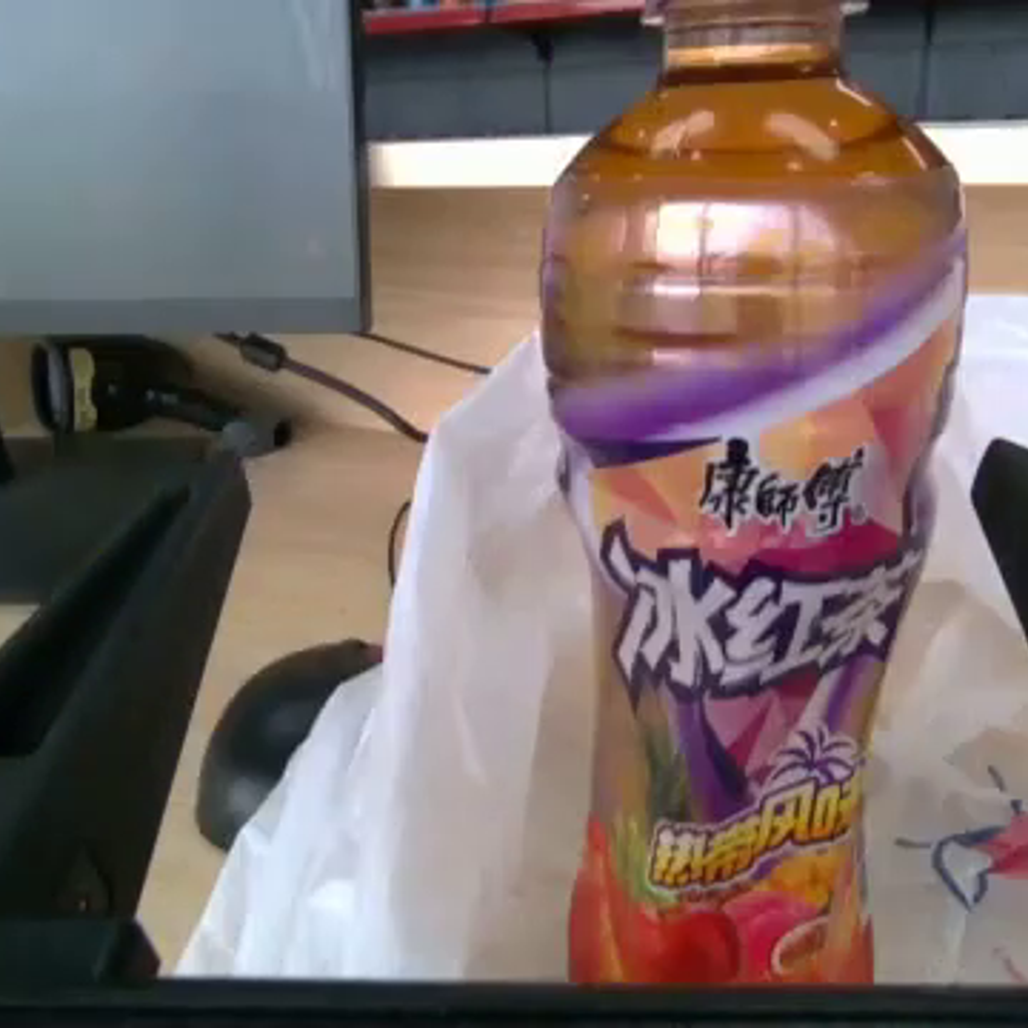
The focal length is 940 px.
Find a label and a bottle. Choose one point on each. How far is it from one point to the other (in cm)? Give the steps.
Label: at (741, 475), depth ≈ 10.8 cm
Bottle: at (755, 244), depth ≈ 10.1 cm
Difference in the image plane ≈ 2.5 cm
Depth difference = 10.8 - 10.1 = 0.7 cm
Straight-line distance = √(difference in the image plane² + depth difference²) = √(2.5² + 0.7²) = 2.6 cm
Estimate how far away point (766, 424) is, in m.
0.104
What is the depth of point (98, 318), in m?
0.412
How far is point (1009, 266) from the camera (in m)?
0.398
